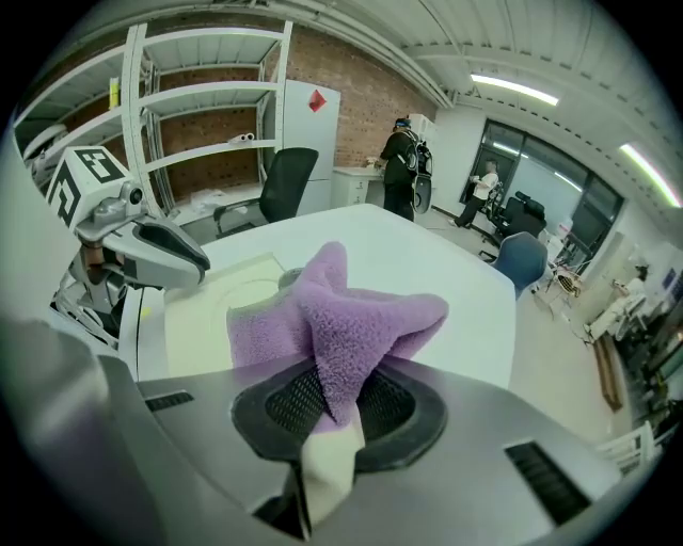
Prompt: Would you say the spot at <269, 181> lies more than 200cm from where the camera is?
Response: no

Prompt: Would you say the spot at <473, 228> lies more than 600cm from where the camera is?
Response: no

Prompt: Would you say the spot at <320, 331> lies more than 5cm from where the camera is?
Response: yes

Prompt: Would you say the spot at <200, 252> lies more than 30cm from where the camera is?
Response: no

Prompt: Would you say the spot at <480, 225> lies more than 100cm from where the camera is?
Response: yes

Prompt: Would you say the spot at <448, 185> lies more than 500cm from where the camera is?
Response: no

Prompt: Depth of the spot at <378, 273> from the viewer (cm)? Reply in plain English.
Response: I'd estimate 33.2cm.

